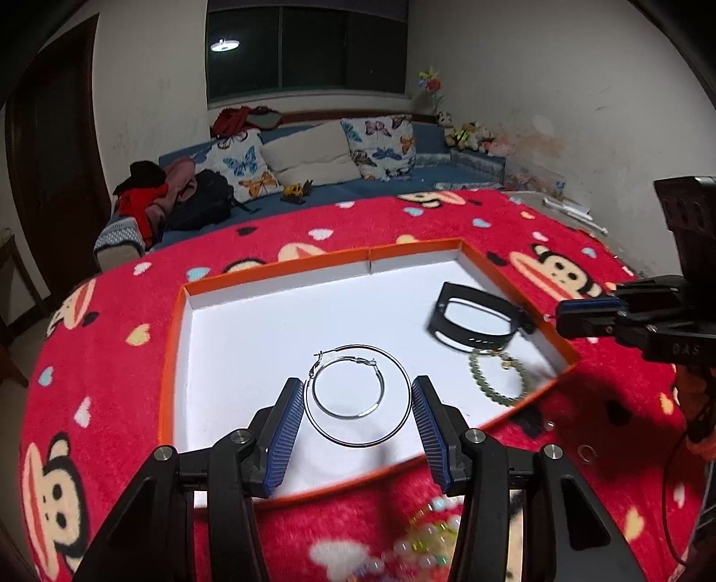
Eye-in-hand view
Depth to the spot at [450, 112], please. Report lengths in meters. 1.946
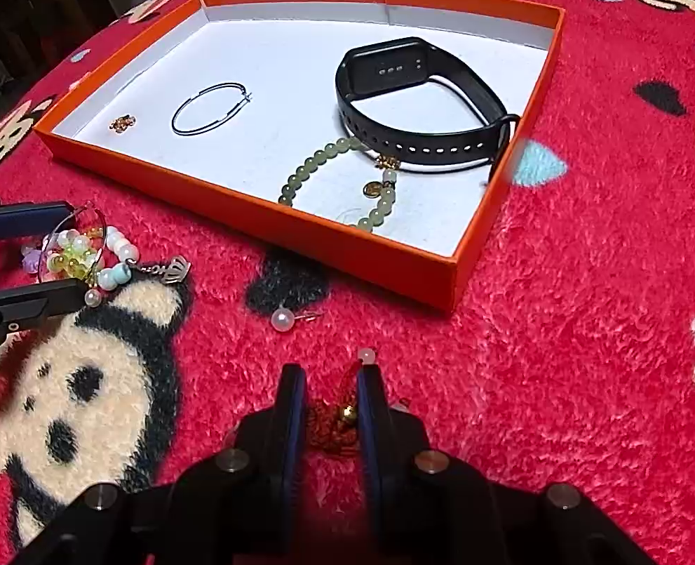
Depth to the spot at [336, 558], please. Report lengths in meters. 0.100
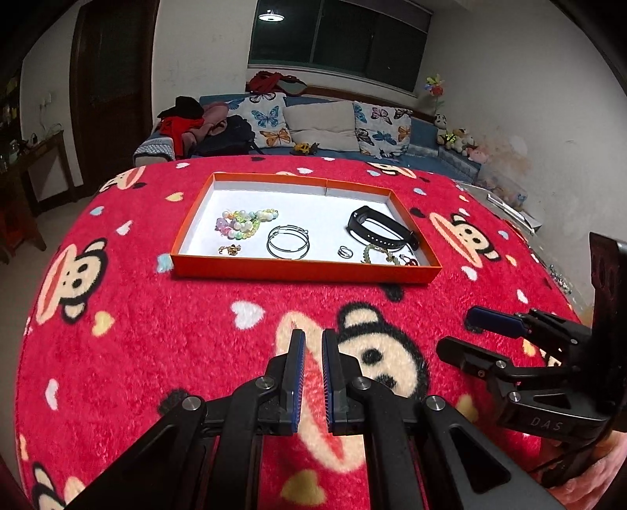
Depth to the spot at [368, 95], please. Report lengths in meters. 2.094
